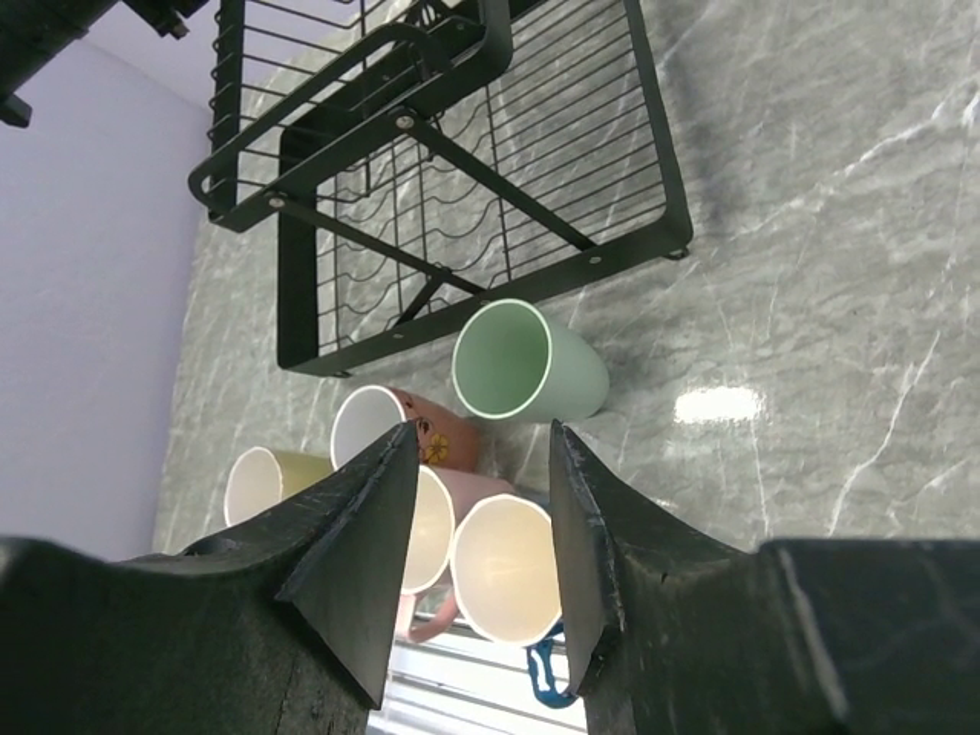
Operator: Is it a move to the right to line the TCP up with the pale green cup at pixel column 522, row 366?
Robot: Yes.
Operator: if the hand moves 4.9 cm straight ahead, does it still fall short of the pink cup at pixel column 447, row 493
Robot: Yes.
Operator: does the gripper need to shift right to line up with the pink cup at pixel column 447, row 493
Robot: No.
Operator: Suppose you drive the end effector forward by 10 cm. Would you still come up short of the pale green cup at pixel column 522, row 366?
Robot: Yes.
